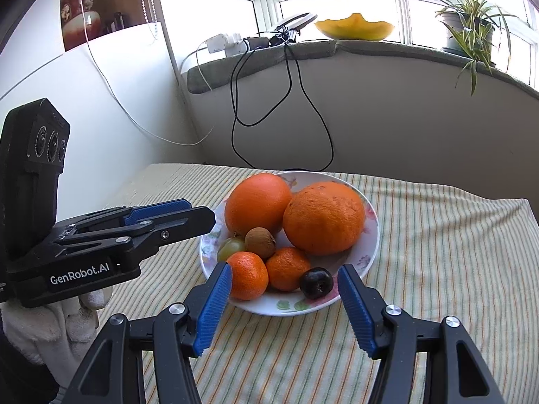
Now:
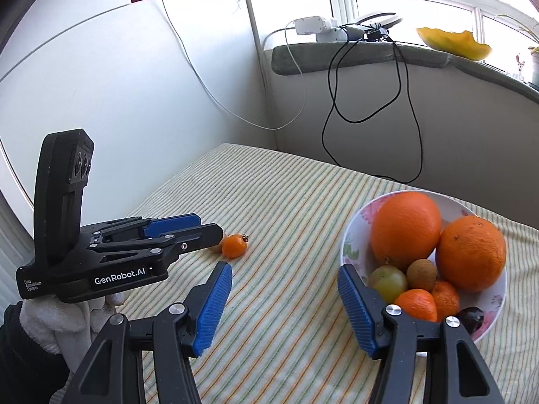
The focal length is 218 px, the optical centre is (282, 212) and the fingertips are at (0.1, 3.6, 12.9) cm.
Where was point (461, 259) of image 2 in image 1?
[293, 223]
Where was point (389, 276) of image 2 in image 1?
[228, 246]
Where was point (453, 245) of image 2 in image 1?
[288, 211]
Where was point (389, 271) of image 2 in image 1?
[230, 241]
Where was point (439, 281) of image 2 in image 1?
[283, 246]
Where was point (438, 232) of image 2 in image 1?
[283, 203]
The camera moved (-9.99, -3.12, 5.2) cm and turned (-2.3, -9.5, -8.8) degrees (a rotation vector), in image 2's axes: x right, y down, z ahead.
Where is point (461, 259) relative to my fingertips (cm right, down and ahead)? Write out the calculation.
Match in image 1: (293, 223)
Lens distortion: too large to triangulate
Depth ≈ 12.1 cm
Right of the camera ≈ 13.7 cm
Down from the camera ≈ 3.6 cm
Offset = (right, down, depth) - fingertips = (13.7, 3.6, 12.1) - (0.1, 3.6, 12.9) = (13.6, 0.0, -0.8) cm
Between the fingers? no
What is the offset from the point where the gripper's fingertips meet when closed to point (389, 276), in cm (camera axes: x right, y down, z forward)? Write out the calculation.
Match in image 1: (228, 246)
Lens distortion: too large to triangulate
Depth ≈ 14.2 cm
Right of the camera ≈ 7.9 cm
Down from the camera ≈ 4.8 cm
Offset = (right, down, depth) - fingertips = (7.9, 4.8, 14.2) - (0.1, 3.6, 12.9) = (7.8, 1.2, 1.3) cm
Between the fingers? no
